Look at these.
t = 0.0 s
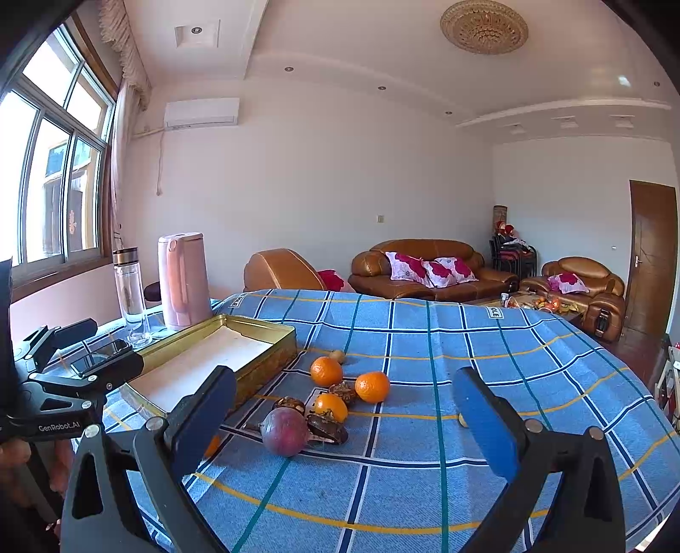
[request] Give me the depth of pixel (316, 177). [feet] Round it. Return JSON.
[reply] {"value_ft": 9}
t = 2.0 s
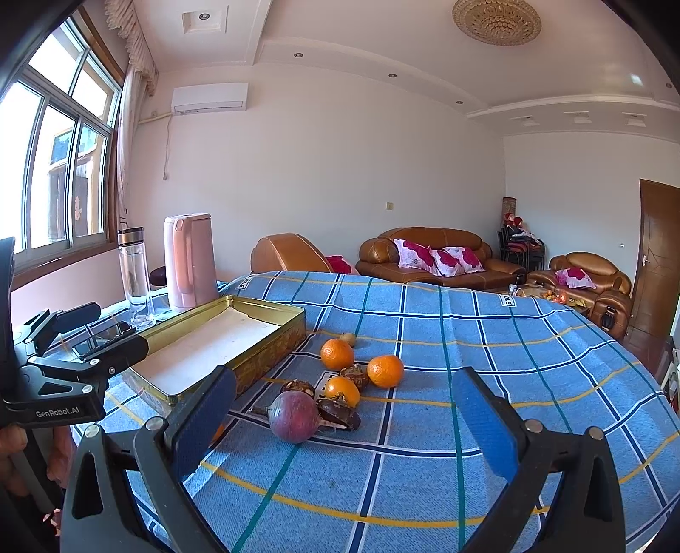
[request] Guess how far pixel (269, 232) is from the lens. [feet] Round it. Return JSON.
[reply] {"value_ft": 8}
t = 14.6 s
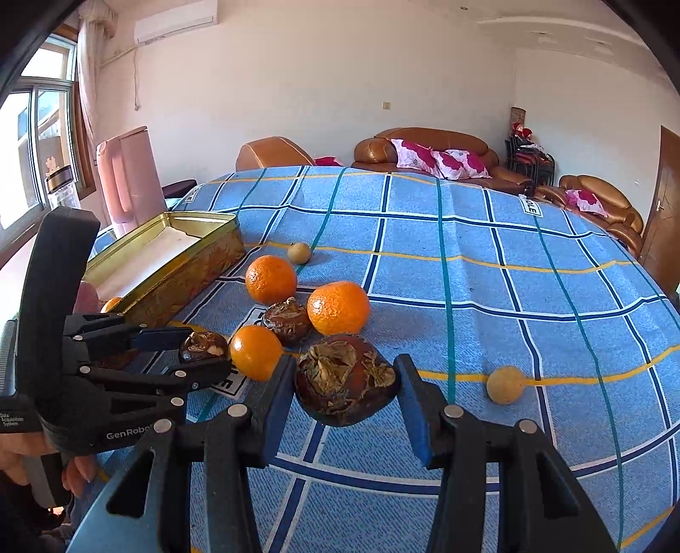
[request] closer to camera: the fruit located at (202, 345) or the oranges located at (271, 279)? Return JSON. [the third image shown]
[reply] {"value": "fruit"}
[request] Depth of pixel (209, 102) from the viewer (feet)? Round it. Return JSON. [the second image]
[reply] {"value_ft": 6}
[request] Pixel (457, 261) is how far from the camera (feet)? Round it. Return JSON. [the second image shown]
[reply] {"value_ft": 9}
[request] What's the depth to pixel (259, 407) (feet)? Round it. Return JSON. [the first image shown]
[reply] {"value_ft": 1}
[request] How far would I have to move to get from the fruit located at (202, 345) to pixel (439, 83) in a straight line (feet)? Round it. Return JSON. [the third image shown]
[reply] {"value_ft": 12}
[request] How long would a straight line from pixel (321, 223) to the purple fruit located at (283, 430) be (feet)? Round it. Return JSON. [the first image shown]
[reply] {"value_ft": 9}
